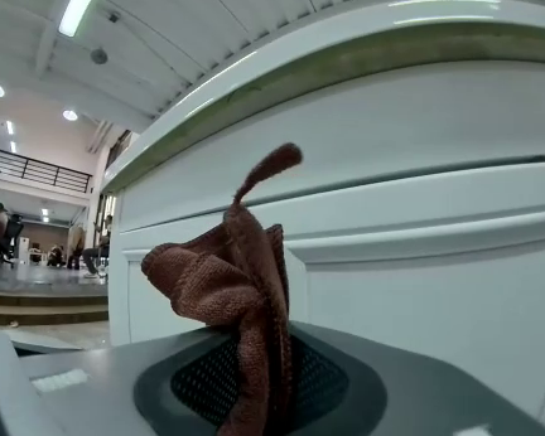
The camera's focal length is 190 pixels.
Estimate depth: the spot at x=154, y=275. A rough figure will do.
About 9 cm
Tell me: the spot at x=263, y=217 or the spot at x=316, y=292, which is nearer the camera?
The spot at x=316, y=292
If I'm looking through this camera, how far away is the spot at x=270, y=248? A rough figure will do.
About 8 cm
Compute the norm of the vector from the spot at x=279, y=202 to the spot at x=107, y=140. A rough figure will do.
About 729 cm
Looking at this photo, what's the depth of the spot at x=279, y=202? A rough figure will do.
About 15 cm
